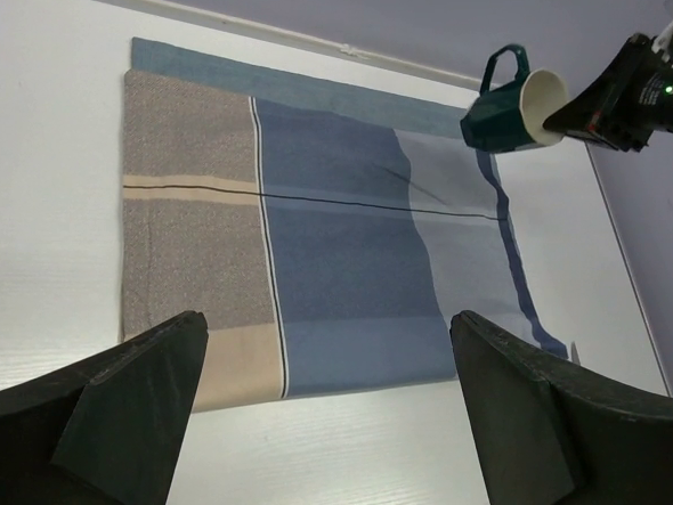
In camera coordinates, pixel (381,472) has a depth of 18.3 inches.
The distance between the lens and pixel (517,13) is 26.2 inches.
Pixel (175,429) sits 4.8 inches from the camera.
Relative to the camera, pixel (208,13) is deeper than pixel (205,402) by 7.3 inches.
